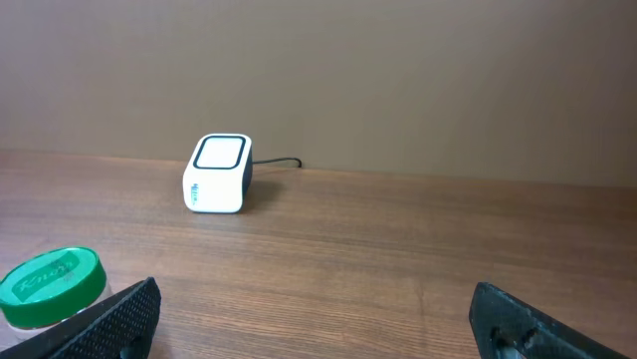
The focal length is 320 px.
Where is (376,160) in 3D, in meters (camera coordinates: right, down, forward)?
(0.119, -0.036, 0.631)

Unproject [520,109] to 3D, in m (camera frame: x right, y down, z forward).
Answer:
(0.355, -0.120, 0.556)

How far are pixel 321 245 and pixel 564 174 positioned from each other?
495 mm

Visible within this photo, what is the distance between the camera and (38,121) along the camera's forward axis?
0.696m

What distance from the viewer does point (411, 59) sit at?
1.785ft

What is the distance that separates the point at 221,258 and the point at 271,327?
126 millimetres

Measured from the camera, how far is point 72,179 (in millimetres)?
599

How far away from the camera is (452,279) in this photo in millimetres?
373

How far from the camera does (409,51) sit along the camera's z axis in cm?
53.9

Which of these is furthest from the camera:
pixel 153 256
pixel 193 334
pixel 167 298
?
pixel 153 256

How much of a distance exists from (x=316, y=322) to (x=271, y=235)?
157 mm

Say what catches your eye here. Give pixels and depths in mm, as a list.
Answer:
- green lid (50,287): 238 mm
- white barcode scanner (216,174): 479 mm

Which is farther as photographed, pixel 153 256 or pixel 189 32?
pixel 189 32

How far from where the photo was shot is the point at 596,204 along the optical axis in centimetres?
53.9

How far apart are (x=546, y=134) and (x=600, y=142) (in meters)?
0.092

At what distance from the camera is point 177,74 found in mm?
609

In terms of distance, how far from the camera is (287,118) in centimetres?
61.9

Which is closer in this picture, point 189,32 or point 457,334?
point 457,334
